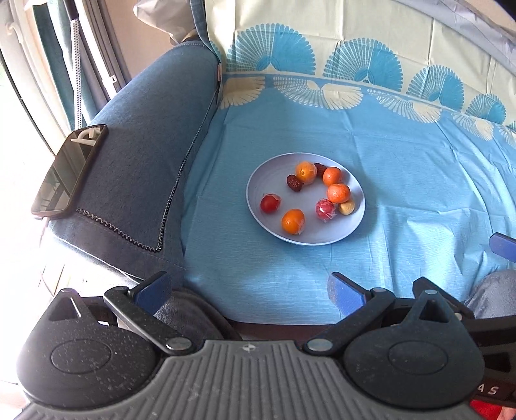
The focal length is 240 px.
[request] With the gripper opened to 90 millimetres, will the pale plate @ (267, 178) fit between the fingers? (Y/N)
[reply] N
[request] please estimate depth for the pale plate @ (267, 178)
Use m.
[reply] 0.414 metres
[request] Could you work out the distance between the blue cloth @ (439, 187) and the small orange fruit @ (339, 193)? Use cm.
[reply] 27.6 centimetres
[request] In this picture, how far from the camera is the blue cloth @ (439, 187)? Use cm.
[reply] 39.7 centimetres
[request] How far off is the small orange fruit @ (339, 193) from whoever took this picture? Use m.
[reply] 0.347 metres
